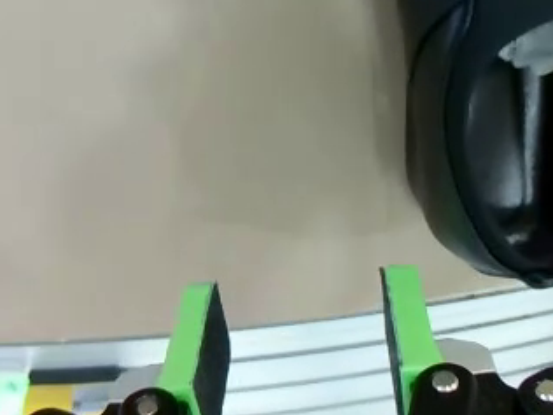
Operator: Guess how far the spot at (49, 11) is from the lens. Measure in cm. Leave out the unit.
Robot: 25
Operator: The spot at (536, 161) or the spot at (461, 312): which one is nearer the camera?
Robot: spot at (536, 161)
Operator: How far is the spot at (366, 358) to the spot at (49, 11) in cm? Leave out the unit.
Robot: 38
